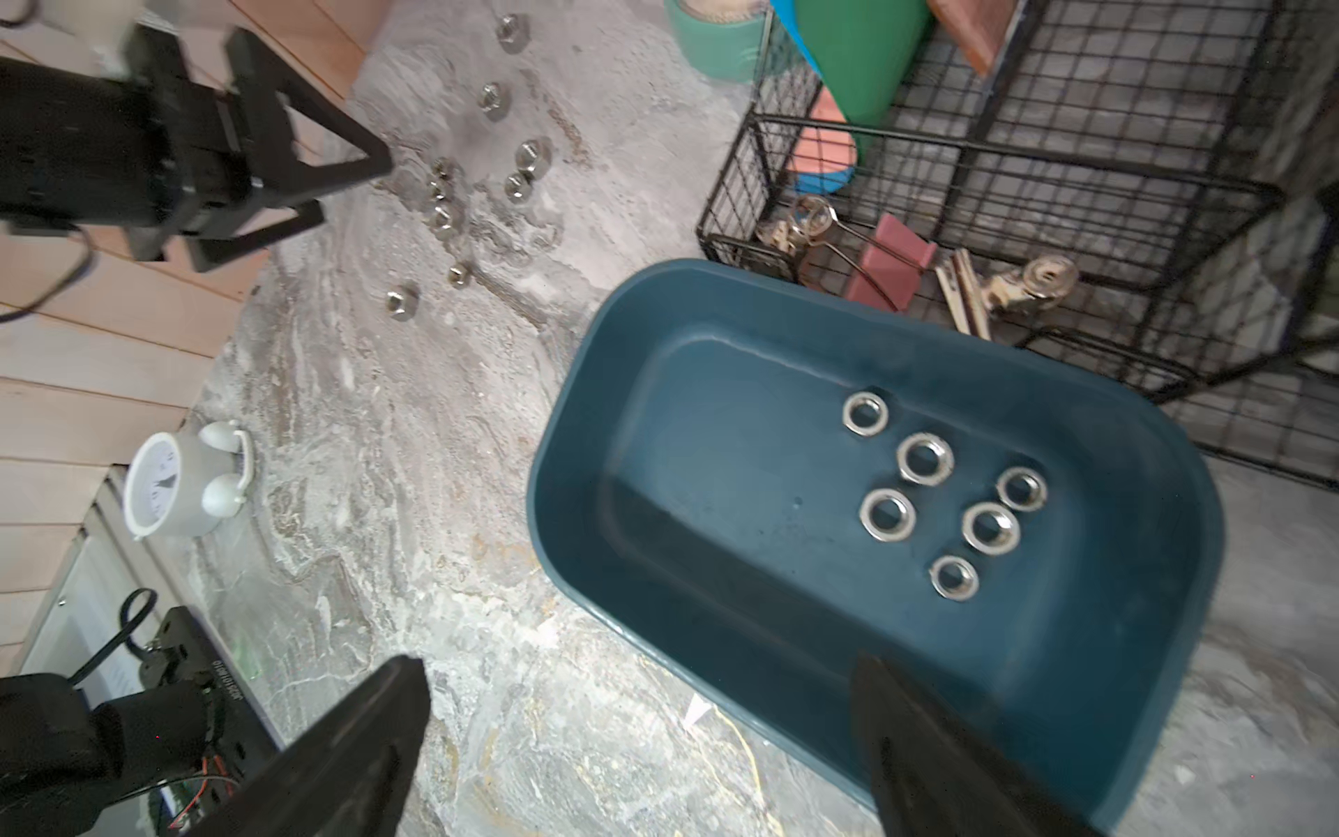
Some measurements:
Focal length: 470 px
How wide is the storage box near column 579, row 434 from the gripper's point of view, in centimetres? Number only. 16.5
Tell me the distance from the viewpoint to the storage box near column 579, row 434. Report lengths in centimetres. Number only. 26.2
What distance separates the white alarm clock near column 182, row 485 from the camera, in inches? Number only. 15.8
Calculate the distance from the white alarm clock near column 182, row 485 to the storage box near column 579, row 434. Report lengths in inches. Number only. 15.3
